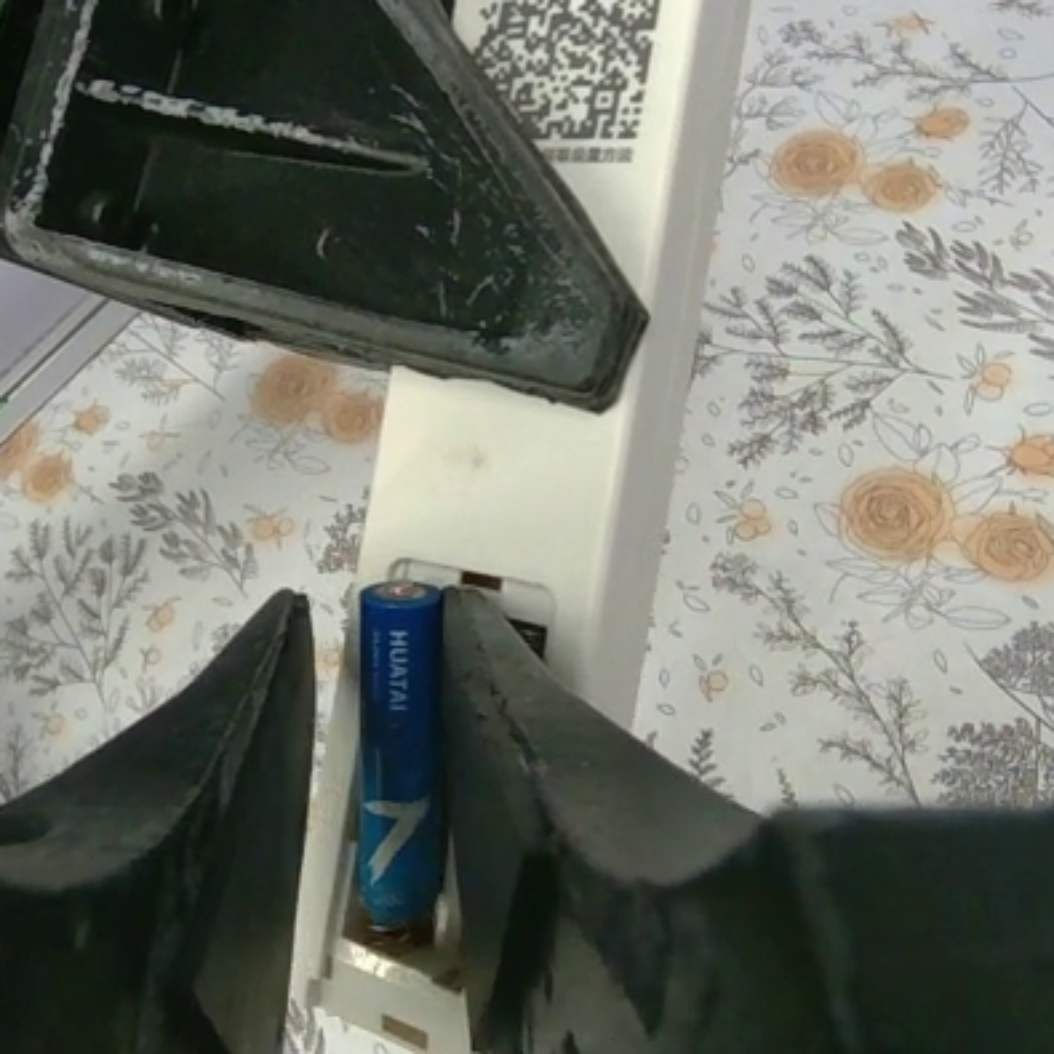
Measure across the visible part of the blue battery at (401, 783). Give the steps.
Real size ≈ 4.4 cm
Edges: (401, 583), (401, 929)
Size in the image = 929 - 583 = 346 px
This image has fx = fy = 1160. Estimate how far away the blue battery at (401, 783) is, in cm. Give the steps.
Depth = focal length · real size / size in the image = 1160 · 4.4 / 346 = 14.8 cm
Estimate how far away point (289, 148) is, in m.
0.149
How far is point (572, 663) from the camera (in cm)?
13.6
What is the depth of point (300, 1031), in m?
0.419
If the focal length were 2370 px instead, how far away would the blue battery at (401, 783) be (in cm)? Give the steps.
Depth = focal length · real size / size in the image = 2370 · 4.4 / 346 = 30.1 cm
